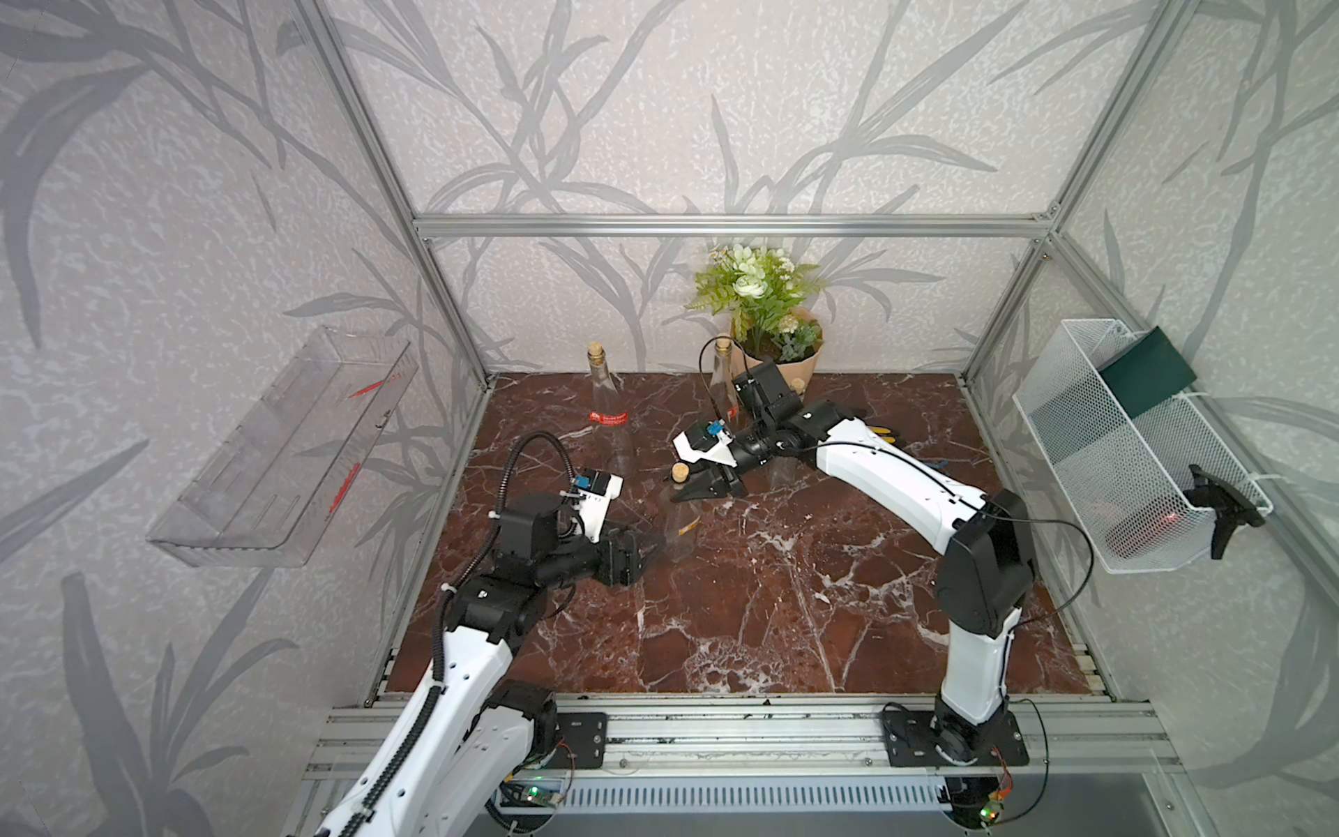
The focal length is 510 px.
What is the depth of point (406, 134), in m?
0.849
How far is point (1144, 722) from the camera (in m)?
0.766
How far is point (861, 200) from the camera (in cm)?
95.4
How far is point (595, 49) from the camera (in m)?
0.769
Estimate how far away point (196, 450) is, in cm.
57.8
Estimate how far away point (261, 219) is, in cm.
65.9
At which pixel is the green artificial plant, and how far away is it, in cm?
(765, 292), 96.0 cm
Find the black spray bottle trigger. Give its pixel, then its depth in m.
(1234, 508), 0.552 m
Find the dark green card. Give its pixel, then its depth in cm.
(1143, 376), 74.2 cm
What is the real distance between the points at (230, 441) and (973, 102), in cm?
115.6
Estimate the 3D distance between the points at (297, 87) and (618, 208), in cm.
47.9
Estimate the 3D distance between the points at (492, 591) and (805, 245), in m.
0.833
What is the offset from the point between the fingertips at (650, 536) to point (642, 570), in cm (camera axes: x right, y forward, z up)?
-0.2, -7.4, -2.9
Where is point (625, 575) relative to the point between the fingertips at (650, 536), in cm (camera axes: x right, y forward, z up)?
-2.2, -9.0, -3.1
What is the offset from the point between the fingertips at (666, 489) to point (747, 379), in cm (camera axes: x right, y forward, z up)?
11.1, -5.2, 15.3
